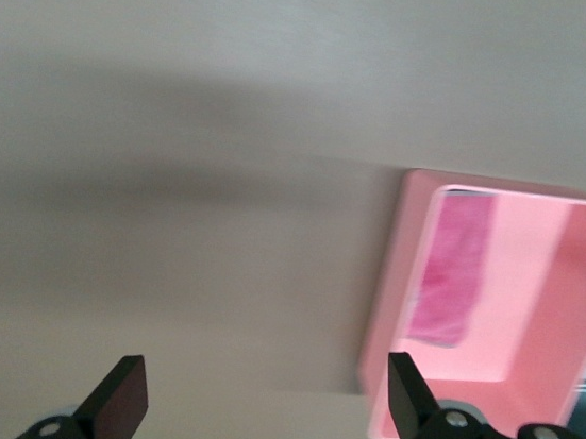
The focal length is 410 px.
Prompt: Find the cloth and give the pixel.
Response: (x=451, y=272)

Prompt: Point (x=263, y=47) or point (x=340, y=317), which one's closer?
Response: point (x=263, y=47)

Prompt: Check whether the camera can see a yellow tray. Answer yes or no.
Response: no

Prompt: What distance is point (x=66, y=94) from the camera at (millimeters)?
Response: about 415 mm

Prompt: What depth does the camera see the bin at (x=395, y=272) at (millimeters)?
Response: about 486 mm

